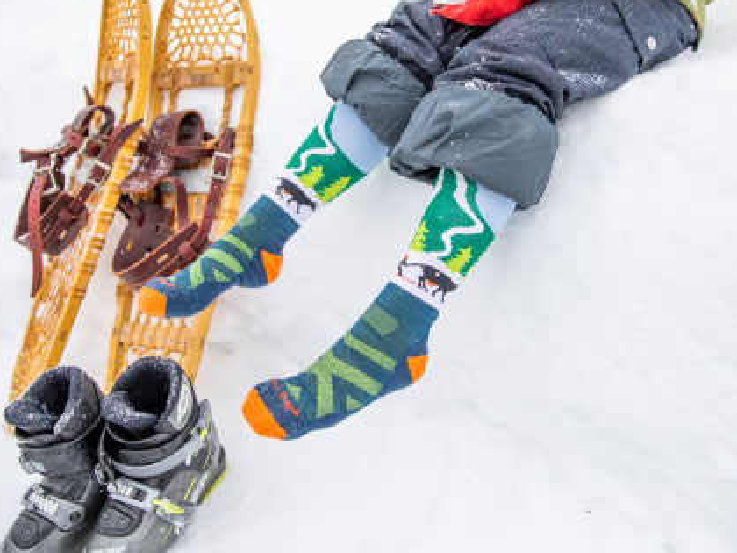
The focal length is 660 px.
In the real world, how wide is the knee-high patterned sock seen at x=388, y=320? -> Roughly 7.5 cm.
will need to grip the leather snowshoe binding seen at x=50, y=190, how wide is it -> Roughly 13.5 cm.
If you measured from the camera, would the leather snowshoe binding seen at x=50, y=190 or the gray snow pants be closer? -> The gray snow pants.
